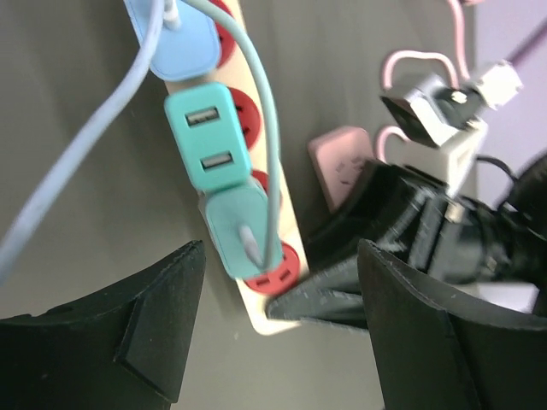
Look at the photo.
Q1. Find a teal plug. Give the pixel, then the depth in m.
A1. (238,229), 0.150 m

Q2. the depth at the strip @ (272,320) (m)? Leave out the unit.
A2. 0.216

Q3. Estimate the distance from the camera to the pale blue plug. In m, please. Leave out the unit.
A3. 0.119

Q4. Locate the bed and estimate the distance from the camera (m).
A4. not in the image

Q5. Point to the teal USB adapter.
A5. (209,141)

